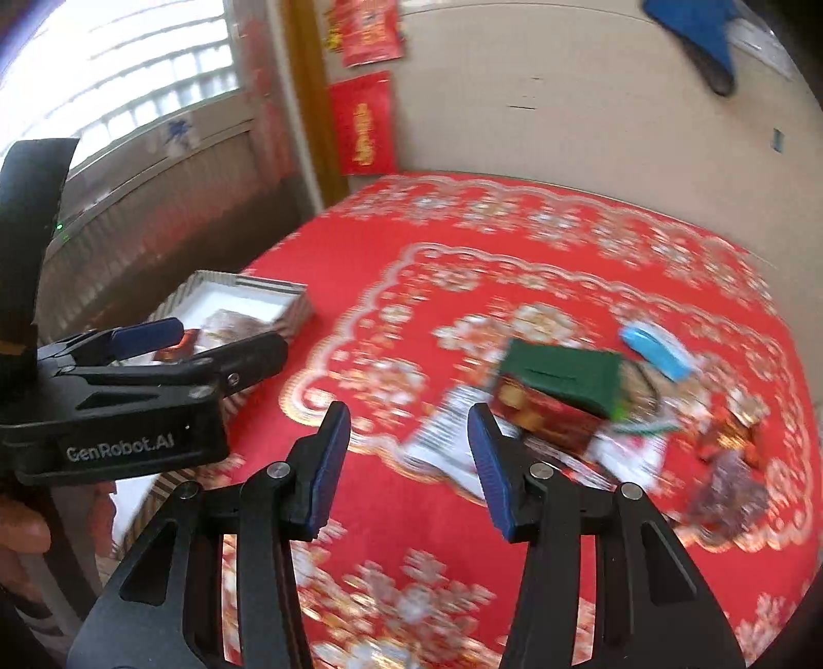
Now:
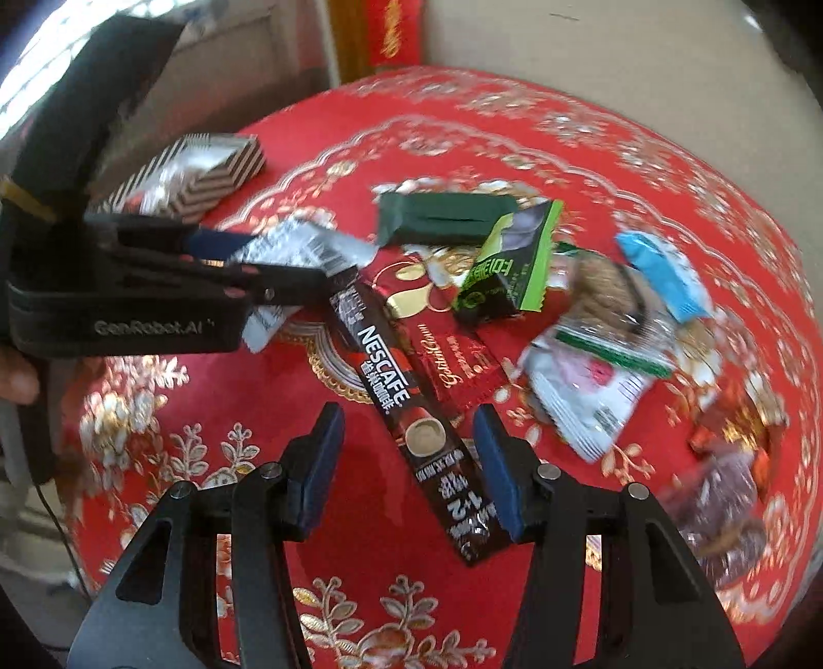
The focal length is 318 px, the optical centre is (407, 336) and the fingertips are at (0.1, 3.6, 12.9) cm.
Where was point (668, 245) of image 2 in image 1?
[656, 327]
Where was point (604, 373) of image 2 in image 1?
[639, 441]
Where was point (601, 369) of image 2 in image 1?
[637, 439]
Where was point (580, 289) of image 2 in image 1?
[612, 393]
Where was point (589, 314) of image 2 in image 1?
[627, 411]
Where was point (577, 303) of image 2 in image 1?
[613, 404]
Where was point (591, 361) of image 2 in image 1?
[630, 436]
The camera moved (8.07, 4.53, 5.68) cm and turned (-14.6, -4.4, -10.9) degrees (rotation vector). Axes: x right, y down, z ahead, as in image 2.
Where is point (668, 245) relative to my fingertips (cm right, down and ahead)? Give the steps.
Same point in image 1: (656, 327)
Lens distortion: too large to triangulate
Depth by eye ≈ 15.0 cm
Right of the camera ≈ 17.3 cm
Down from the camera ≈ -6.0 cm
From the fingertips = (right, down, depth) − fingertips = (17.3, -6.0, 15.0) − (0.1, 3.6, 12.9) = (17.2, -9.6, 2.1) cm
Between the fingers? no
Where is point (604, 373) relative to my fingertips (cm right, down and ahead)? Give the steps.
Same point in image 1: (639, 441)
Lens distortion: too large to triangulate
Depth by eye ≈ 11.6 cm
Right of the camera ≈ 8.4 cm
Down from the camera ≈ 1.6 cm
From the fingertips = (right, down, depth) − fingertips = (8.4, 1.6, 11.6) − (0.1, 3.6, 12.9) = (8.3, -2.0, -1.3) cm
Between the fingers? no
